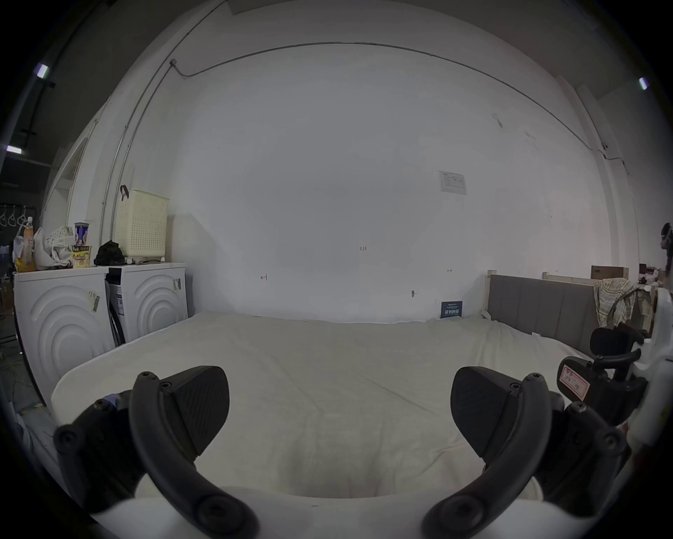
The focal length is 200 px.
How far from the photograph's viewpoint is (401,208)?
4.042ft

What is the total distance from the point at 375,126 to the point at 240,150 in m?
1.028

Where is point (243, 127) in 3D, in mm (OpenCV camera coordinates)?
(-759, -1151, 1227)

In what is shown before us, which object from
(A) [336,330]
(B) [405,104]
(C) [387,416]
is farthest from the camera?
(B) [405,104]

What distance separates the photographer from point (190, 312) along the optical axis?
129.6 centimetres

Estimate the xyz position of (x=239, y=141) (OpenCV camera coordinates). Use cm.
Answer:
(-76.3, -100.3, 123.4)

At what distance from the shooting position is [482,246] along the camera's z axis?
4.019 feet

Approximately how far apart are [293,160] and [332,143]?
0.302m

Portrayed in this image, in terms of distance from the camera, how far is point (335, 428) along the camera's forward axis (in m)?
0.360

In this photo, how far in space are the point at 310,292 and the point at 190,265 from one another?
0.982 metres

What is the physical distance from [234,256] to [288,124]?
1062 millimetres

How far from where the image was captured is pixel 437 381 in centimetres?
51.7

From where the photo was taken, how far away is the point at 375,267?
1249 mm

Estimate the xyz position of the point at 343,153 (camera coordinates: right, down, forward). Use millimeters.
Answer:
(45, -799, 1225)

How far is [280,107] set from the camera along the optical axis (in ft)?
3.985

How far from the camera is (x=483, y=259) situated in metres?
1.228

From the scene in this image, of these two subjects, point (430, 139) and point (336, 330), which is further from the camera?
point (430, 139)

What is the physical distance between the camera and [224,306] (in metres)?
1.283

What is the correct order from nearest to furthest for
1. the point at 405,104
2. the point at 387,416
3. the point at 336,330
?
the point at 387,416 → the point at 336,330 → the point at 405,104

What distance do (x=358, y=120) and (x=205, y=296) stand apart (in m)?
1.741

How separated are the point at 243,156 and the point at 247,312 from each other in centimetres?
114.7

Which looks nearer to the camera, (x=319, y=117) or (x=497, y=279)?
(x=497, y=279)
